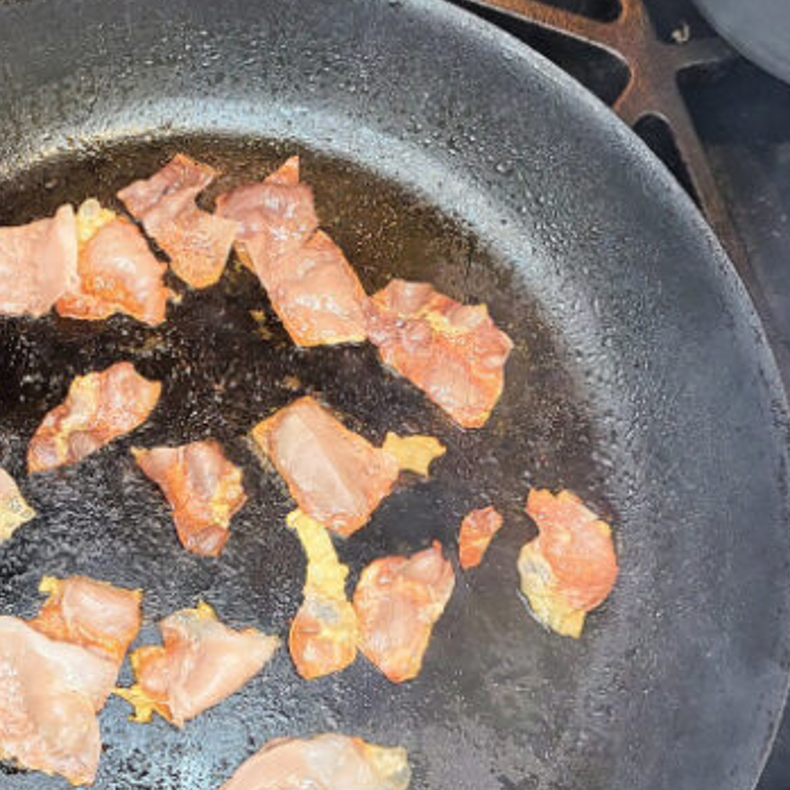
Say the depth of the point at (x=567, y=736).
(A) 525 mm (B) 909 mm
(A)
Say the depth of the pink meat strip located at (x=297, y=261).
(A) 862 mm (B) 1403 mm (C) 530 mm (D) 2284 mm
(C)
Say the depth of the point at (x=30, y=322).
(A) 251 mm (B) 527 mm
(B)
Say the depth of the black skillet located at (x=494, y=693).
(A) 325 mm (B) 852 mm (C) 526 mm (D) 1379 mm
(C)
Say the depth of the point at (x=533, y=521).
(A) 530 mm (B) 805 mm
(A)
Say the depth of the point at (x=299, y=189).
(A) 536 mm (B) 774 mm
(A)
